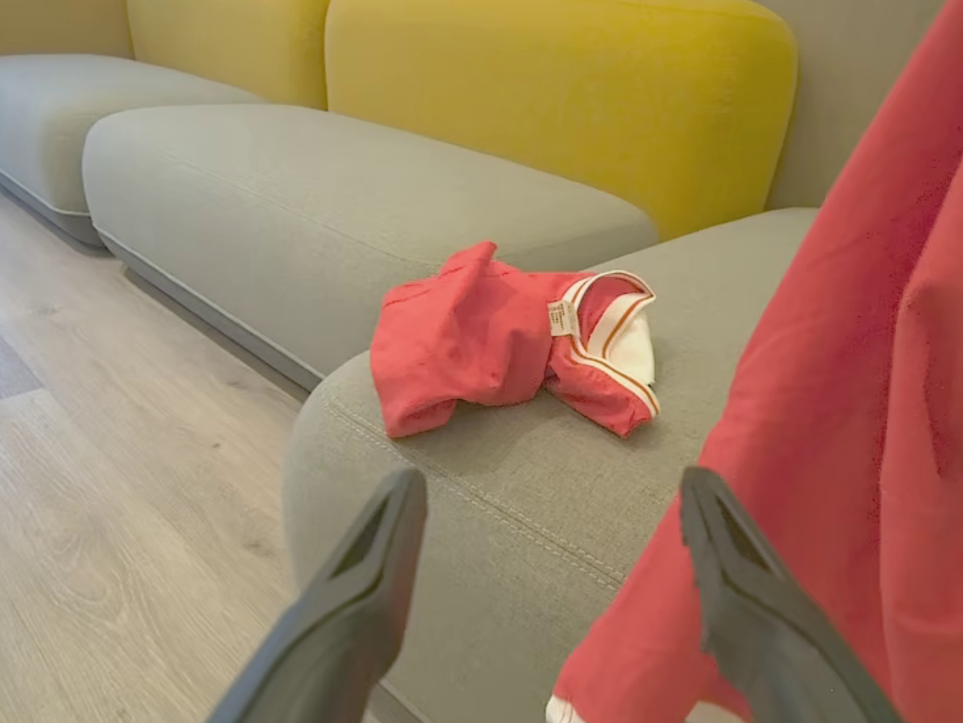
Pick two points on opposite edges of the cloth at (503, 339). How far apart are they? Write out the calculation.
Real span ≈ 20.9 cm
Edge pixels: (371, 340), (648, 338)
Span in the image = √((648 - 371)² + (340 - 338)²) = 277 px
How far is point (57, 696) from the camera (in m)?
0.614
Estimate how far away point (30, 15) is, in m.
2.026
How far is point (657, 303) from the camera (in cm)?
65.8
